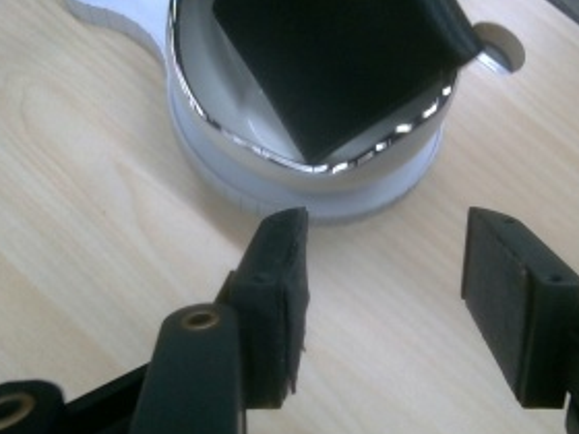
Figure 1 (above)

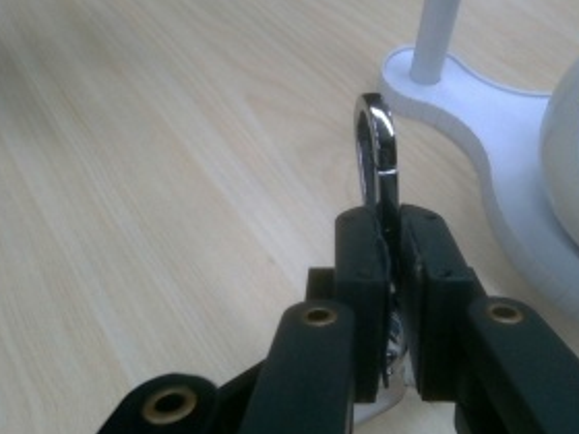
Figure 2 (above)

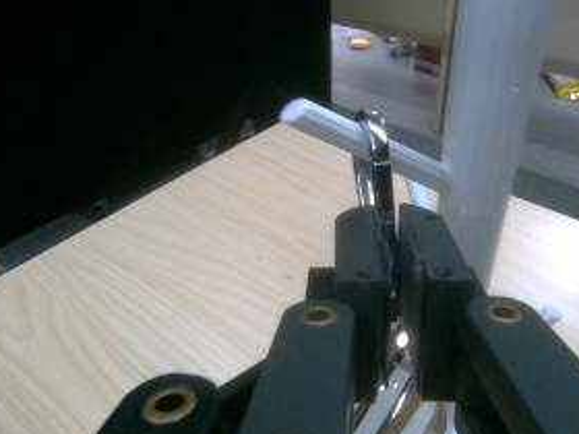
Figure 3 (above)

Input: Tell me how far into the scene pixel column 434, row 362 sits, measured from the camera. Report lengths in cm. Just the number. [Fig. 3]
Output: 7.7
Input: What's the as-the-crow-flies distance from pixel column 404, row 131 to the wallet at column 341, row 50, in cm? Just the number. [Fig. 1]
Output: 4.7
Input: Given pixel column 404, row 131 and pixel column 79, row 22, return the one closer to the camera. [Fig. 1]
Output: pixel column 404, row 131
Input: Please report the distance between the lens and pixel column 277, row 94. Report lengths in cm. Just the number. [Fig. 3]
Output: 144.9
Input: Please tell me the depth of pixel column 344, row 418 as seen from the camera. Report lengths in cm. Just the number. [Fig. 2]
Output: 4.9
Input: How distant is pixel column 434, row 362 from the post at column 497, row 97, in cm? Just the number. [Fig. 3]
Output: 6.2
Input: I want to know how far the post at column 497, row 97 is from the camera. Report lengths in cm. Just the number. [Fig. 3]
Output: 9.9
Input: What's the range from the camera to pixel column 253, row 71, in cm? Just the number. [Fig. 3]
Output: 133.4
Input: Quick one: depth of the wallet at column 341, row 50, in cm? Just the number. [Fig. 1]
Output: 19.6
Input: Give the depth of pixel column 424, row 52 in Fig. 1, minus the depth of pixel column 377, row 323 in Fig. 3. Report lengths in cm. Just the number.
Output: 9.7
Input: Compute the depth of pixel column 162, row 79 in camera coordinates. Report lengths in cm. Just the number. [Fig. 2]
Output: 30.7
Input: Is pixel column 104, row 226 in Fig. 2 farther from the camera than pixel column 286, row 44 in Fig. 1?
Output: yes
